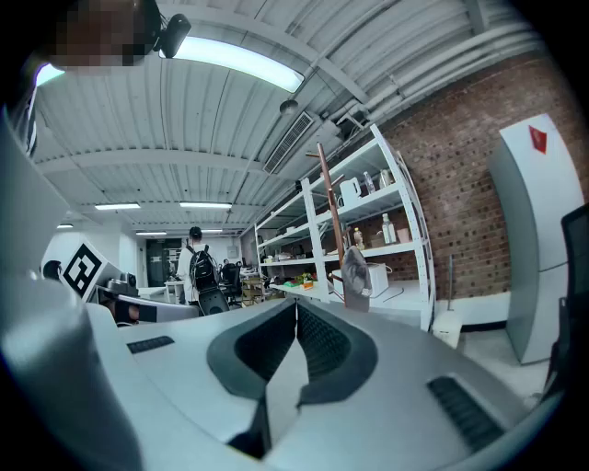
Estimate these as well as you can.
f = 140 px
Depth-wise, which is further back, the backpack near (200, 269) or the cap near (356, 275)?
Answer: the backpack
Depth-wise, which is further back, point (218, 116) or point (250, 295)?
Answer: point (250, 295)
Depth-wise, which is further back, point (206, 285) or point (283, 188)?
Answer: point (283, 188)
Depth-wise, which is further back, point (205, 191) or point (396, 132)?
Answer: point (205, 191)
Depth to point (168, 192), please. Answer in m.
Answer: 2.63 metres
